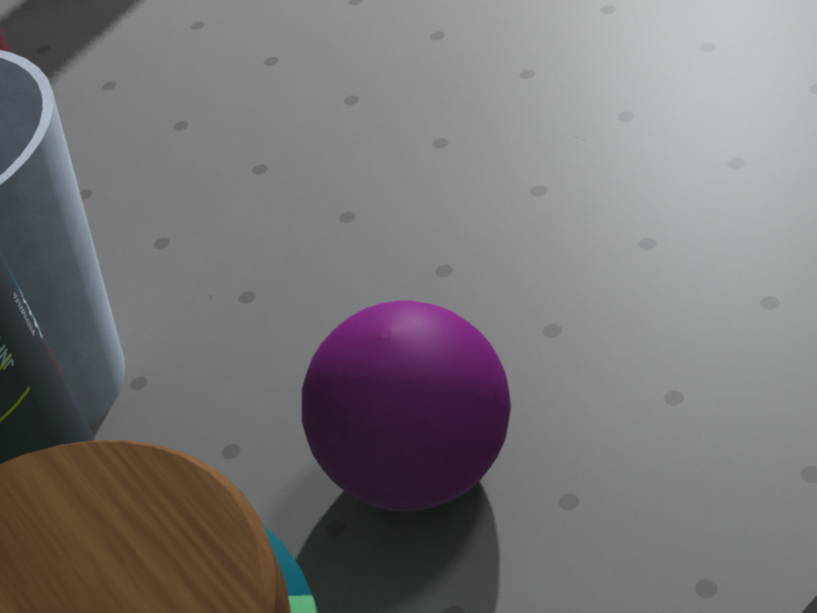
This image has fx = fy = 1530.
The estimated distance from the ball near x=405, y=405 to the spot at x=209, y=575 is one hundred forty-one millimetres.
In this image, the depth of the spot at x=295, y=406 is roughly four hundred sixty-one millimetres.
The camera sees the ball near x=405, y=405 at a depth of three hundred eighty-seven millimetres.
The depth of the spot at x=209, y=575 is two hundred fifty millimetres.
Between the spot at x=83, y=582 and the spot at x=54, y=188, the one that comes first in depth is the spot at x=83, y=582.
Straight-line distance, the spot at x=83, y=582 to the spot at x=54, y=188: one hundred eighty-four millimetres.
The spot at x=64, y=243 sits four hundred twenty-seven millimetres from the camera.
